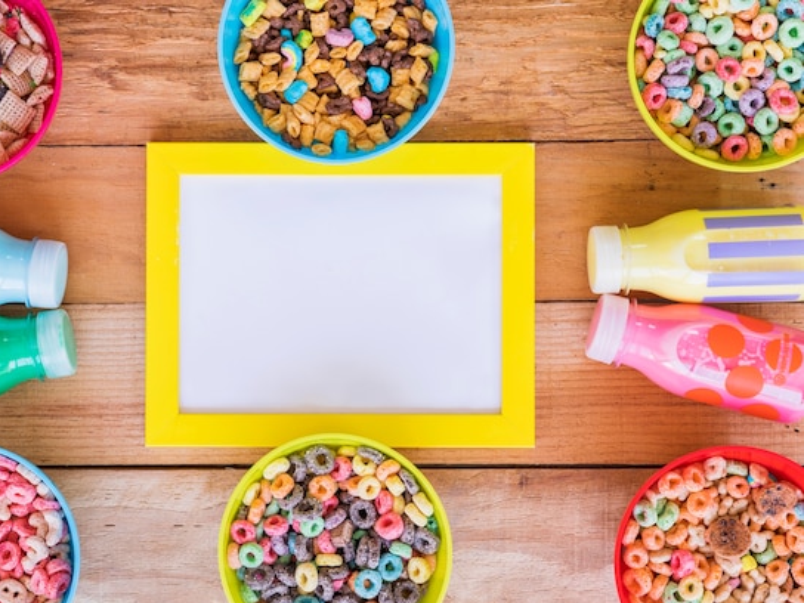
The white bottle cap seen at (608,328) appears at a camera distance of 0.815m.
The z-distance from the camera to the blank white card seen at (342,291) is 0.857m.
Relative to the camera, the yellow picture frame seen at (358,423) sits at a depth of 0.846m.
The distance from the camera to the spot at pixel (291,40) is 0.825m.
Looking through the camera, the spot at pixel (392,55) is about 0.819m away.
